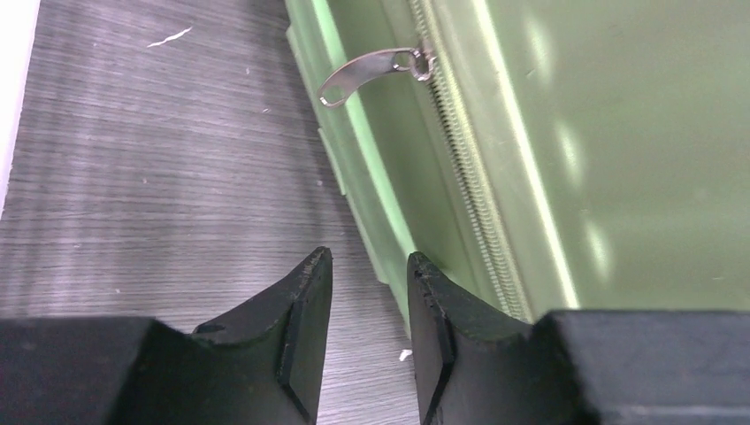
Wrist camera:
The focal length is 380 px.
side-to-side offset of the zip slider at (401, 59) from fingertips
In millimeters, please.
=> Right by 12 mm.
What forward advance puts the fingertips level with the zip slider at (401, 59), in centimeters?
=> 4.0 cm.
